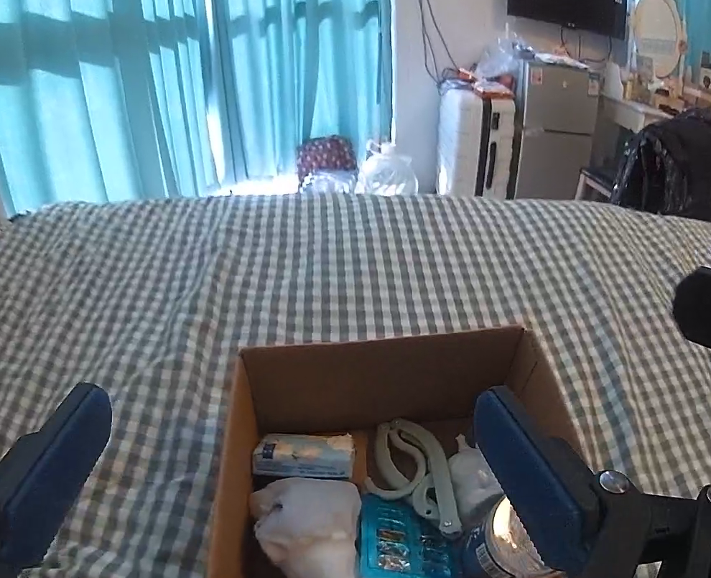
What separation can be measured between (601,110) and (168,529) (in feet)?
8.076

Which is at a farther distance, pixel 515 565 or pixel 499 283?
pixel 499 283

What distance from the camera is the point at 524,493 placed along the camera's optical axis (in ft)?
0.284

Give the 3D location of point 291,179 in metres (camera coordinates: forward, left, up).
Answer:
(2.357, 0.343, 0.599)

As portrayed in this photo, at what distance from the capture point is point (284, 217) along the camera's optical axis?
1.971ft

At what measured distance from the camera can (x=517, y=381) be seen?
0.329m

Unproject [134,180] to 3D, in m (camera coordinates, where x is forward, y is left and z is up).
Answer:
(1.251, 0.698, 0.344)

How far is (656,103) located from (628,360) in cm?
212.6

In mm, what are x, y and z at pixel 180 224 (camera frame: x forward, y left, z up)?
(600, 252, 93)

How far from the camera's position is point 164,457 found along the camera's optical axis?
317 mm

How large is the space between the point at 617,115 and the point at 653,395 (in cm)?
202.2

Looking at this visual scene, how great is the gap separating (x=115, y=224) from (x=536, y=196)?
1839mm

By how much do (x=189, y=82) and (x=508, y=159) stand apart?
1445mm

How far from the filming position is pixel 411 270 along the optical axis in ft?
1.712

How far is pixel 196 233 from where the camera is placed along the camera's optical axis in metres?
0.582

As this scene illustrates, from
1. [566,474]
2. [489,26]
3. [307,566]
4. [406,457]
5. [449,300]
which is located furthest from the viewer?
[489,26]

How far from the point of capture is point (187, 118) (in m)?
1.687

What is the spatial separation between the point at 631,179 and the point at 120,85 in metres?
1.641

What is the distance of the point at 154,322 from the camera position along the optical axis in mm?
443

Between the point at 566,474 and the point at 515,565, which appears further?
the point at 515,565

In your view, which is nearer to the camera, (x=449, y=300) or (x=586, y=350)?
(x=586, y=350)

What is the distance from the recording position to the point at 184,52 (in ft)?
5.250

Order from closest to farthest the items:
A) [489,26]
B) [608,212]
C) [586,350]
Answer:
1. [586,350]
2. [608,212]
3. [489,26]
